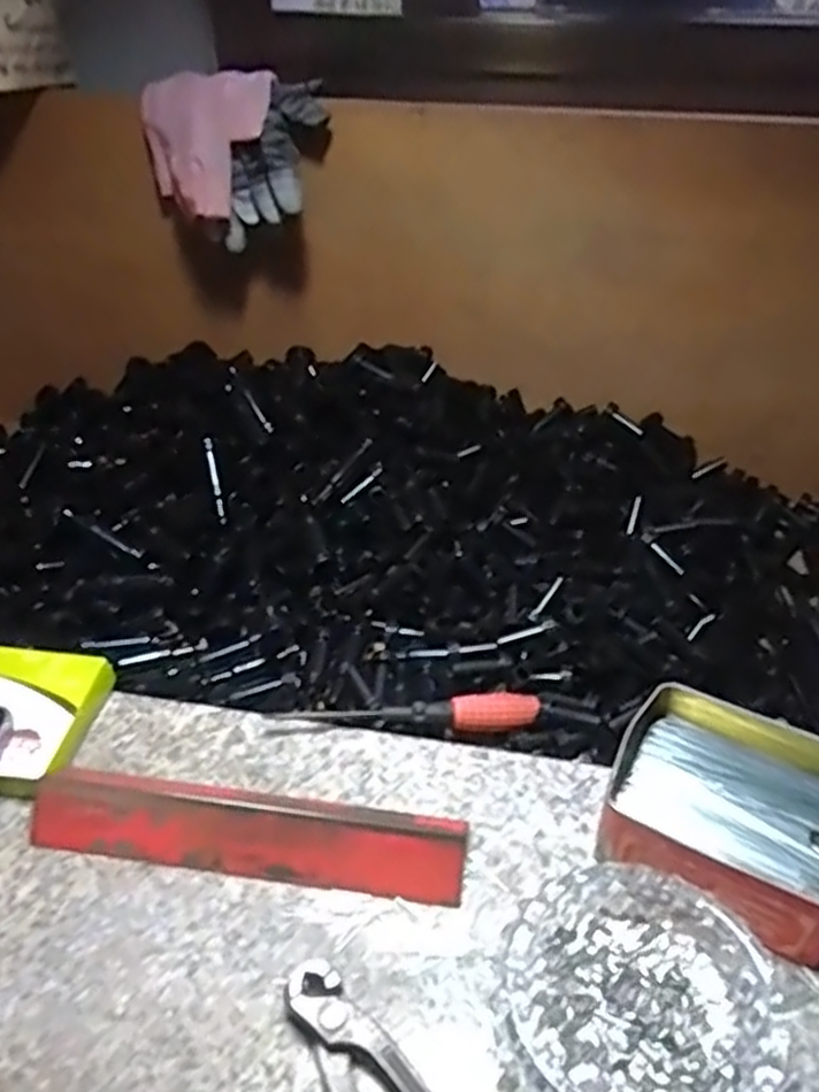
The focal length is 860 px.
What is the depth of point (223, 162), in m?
0.607
